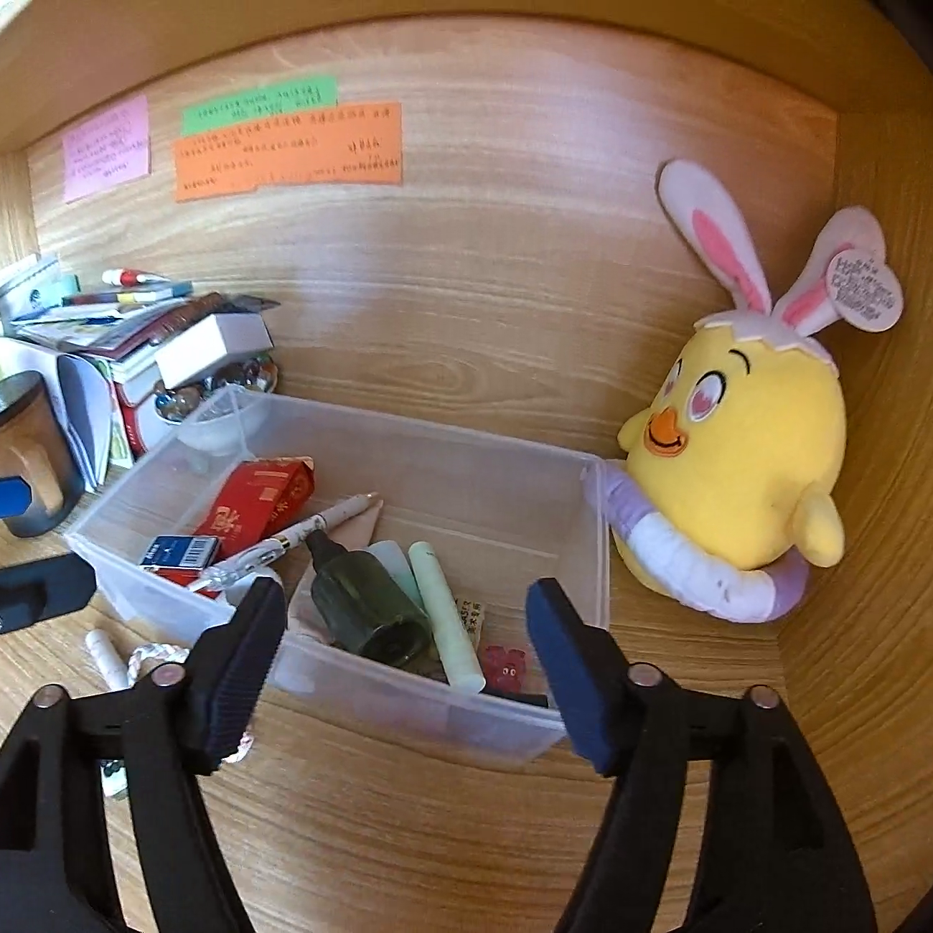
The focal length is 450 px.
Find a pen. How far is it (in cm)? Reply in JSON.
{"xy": [233, 568], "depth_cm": 21.7}
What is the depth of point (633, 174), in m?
0.211
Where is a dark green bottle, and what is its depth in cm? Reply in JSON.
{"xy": [373, 620], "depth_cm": 18.6}
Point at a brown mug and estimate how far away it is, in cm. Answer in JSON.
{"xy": [26, 423], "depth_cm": 23.7}
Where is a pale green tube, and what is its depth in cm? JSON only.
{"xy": [461, 665], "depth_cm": 18.3}
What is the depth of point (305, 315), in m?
0.347
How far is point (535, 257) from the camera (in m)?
0.271
